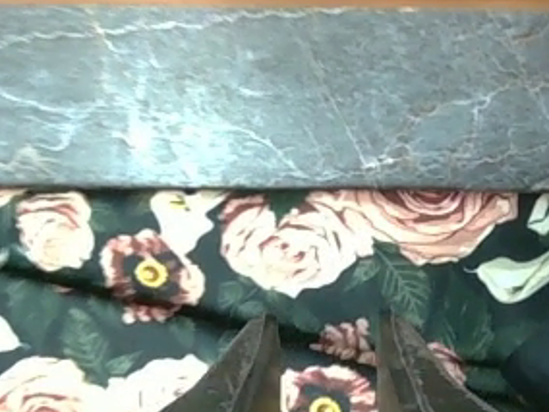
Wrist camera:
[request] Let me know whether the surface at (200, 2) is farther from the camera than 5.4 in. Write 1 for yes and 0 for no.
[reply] 1
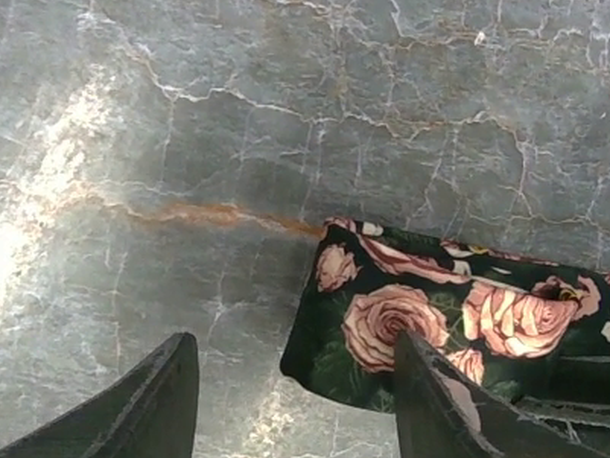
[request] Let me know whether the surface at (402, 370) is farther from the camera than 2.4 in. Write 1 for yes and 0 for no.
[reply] 1
